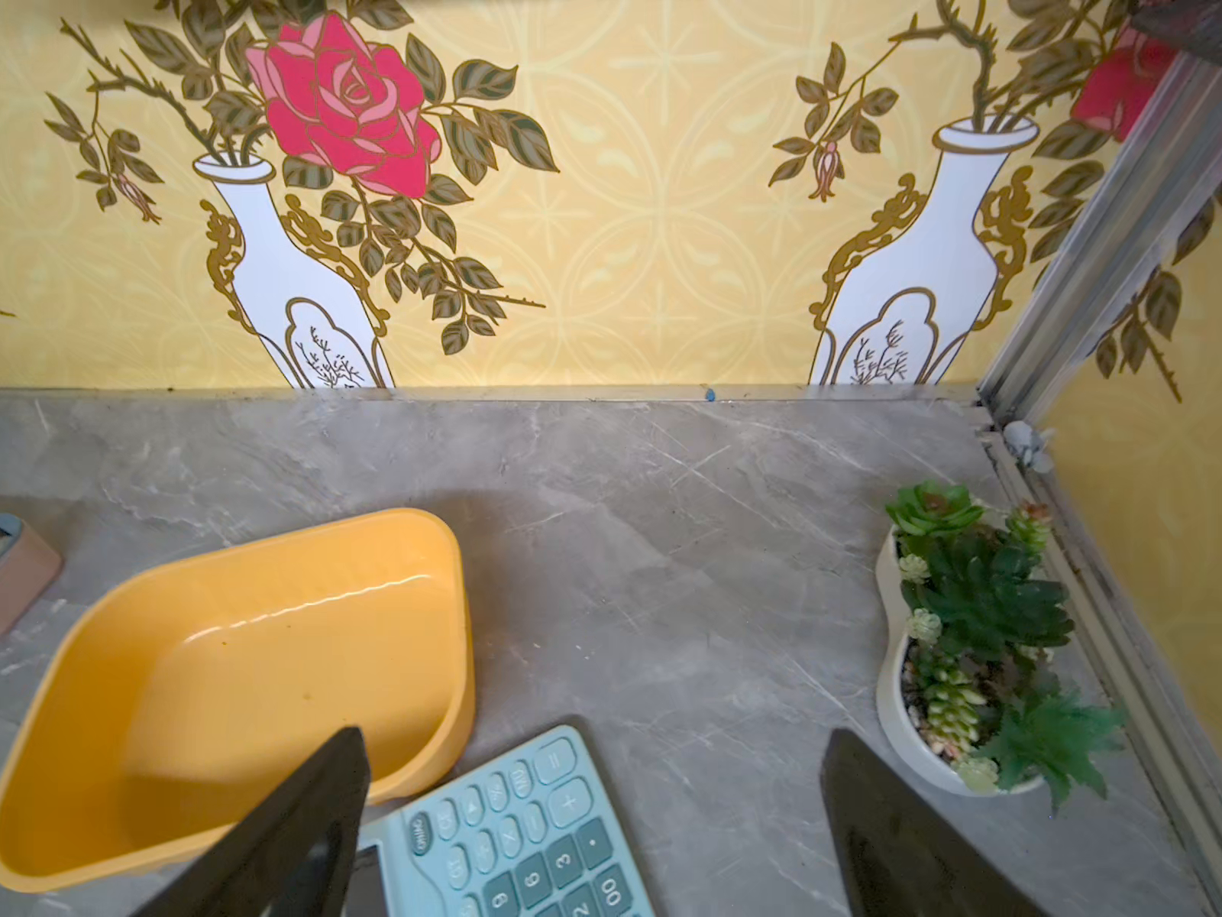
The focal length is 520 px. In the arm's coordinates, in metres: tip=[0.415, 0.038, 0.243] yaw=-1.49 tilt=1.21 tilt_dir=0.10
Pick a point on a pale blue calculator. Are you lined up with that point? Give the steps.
Pale blue calculator: pixel (512, 842)
Where the gripper would land if it went straight down: (607, 892)
Gap right in the picture ≈ -0.050 m
Gap up in the picture ≈ 0.019 m
Picture right, in the arm's axes = (cos(yaw), sin(yaw)) = (cos(-1.49), sin(-1.49)) = (0.081, -0.997)
Picture up, in the arm's axes = (-sin(yaw), cos(yaw)) = (0.997, 0.081)
Move = gap right * picture right + gap up * picture up = -0.050 * (0.081, -0.997) + 0.019 * (0.997, 0.081) = (0.015, 0.051) m
New position = tip + move = (0.415, 0.038) + (0.015, 0.051) = (0.430, 0.089) m
Distance to move = sqrt(0.015^2 + 0.051^2) = 0.053 m
Lined up (within 0.02 m)? 0.053 >= 0.02, so no
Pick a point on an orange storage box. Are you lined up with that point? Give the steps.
Orange storage box: pixel (258, 644)
Where the gripper would land if it went straight down: (607, 892)
Gap right in the picture ≈ -0.244 m
Gap up in the picture ≈ 0.130 m
Picture right, in the arm's axes = (cos(yaw), sin(yaw)) = (cos(-1.49), sin(-1.49)) = (0.081, -0.997)
Picture up, in the arm's axes = (-sin(yaw), cos(yaw)) = (0.997, 0.081)
Move = gap right * picture right + gap up * picture up = -0.244 * (0.081, -0.997) + 0.130 * (0.997, 0.081) = (0.110, 0.254) m
New position = tip + move = (0.415, 0.038) + (0.110, 0.254) = (0.525, 0.292) m
Distance to move = sqrt(0.110^2 + 0.254^2) = 0.277 m
Lined up (within 0.02 m)? 0.277 >= 0.02, so no
